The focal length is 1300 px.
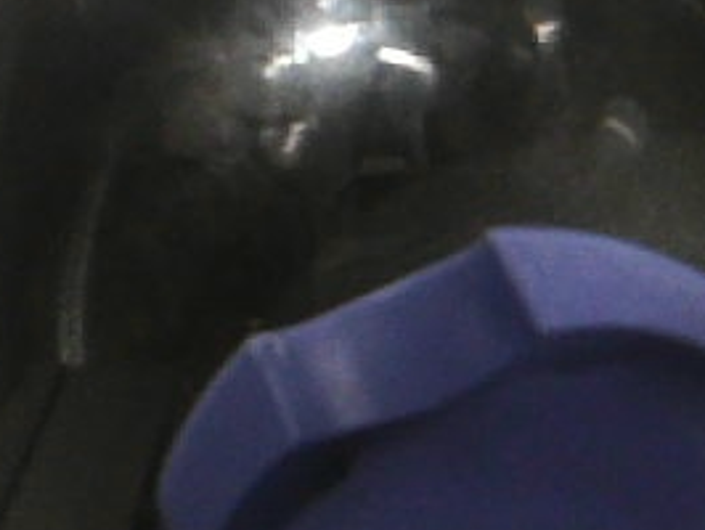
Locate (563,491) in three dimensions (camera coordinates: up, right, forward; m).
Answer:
(-0.017, 0.015, 0.095)

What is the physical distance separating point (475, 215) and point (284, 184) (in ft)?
0.073

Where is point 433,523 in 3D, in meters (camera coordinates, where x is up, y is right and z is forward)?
(-0.019, 0.006, 0.096)

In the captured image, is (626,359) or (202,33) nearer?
(626,359)

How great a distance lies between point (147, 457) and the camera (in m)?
0.097

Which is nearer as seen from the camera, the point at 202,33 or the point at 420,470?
the point at 420,470

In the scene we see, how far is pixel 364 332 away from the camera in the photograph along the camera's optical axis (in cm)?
9.6

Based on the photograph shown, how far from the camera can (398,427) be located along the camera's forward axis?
95 millimetres

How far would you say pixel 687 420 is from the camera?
0.308 feet

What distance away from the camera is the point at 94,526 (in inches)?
3.55

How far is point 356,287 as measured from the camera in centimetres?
14.8

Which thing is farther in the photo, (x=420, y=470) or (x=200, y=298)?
(x=200, y=298)

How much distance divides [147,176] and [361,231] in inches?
1.06

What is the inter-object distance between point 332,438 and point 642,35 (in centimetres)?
7.3

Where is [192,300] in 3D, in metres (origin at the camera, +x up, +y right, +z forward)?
(-0.004, -0.018, 0.154)

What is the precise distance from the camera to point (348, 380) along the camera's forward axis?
9.5cm

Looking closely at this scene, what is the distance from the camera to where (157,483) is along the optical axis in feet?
0.320

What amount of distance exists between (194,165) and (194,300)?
1.6 cm

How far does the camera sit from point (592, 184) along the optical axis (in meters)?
0.145

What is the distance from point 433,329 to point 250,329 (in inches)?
2.31
